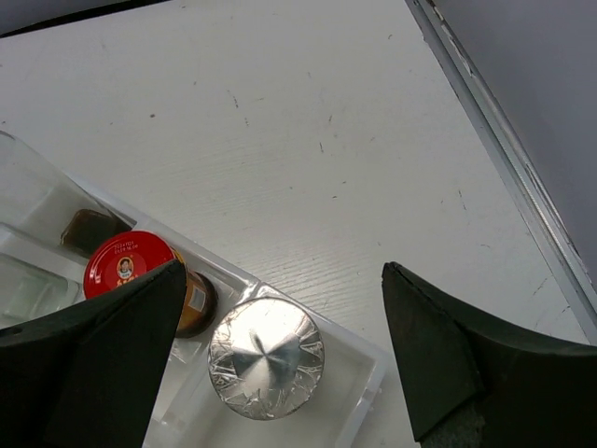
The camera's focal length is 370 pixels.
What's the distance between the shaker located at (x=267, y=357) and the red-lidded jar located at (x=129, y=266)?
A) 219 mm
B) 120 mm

B)

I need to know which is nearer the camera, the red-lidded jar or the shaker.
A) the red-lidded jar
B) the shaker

B)

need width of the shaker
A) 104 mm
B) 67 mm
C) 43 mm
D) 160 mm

B)

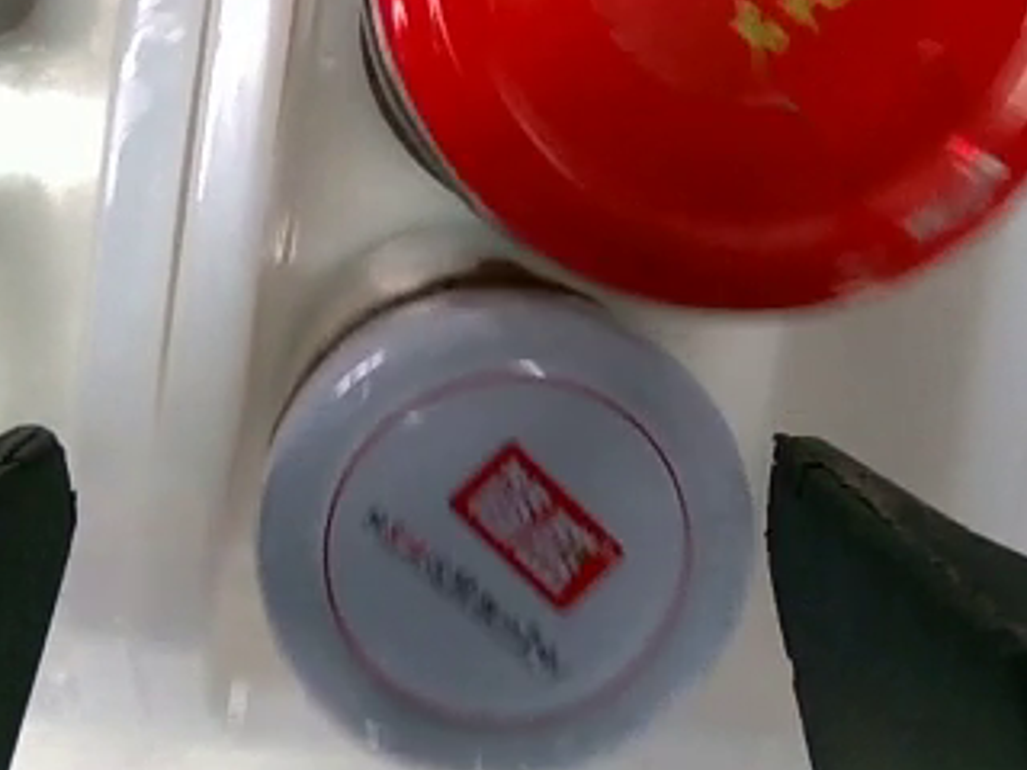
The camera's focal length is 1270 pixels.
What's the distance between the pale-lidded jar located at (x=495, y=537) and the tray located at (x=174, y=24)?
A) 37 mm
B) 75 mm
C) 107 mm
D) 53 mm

B)

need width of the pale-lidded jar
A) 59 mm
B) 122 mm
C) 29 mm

A)

